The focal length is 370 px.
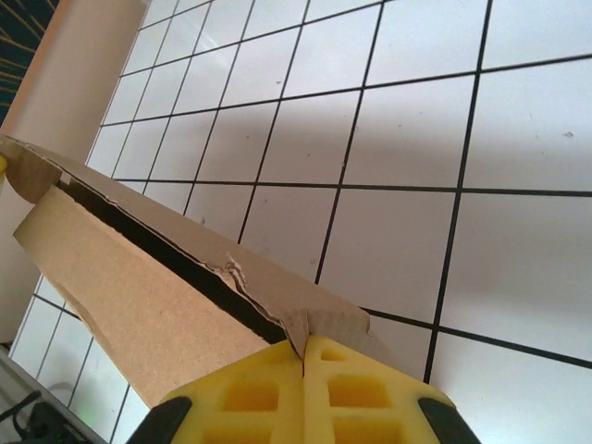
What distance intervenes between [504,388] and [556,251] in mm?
89

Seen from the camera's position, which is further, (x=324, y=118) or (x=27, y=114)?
(x=27, y=114)

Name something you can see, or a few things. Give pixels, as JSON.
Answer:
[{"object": "paper box", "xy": [139, 305]}]

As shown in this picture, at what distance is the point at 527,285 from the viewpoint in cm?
22.4

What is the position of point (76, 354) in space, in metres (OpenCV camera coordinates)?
(-0.281, 0.165, 0.464)

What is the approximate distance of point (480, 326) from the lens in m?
0.23

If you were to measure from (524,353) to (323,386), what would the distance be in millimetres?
202

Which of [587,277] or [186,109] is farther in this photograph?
[186,109]

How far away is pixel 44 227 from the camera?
0.25 metres

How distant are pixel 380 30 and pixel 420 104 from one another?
103 mm

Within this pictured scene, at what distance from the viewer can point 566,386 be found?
19.9 cm

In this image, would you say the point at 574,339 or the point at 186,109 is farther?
the point at 186,109

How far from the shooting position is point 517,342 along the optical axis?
0.22m

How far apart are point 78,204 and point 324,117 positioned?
229mm

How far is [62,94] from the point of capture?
2.096ft

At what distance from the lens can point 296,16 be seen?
1.417 feet

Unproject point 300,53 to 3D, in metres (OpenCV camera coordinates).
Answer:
(0.005, -0.193, 0.408)

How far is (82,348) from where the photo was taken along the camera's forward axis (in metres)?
0.46
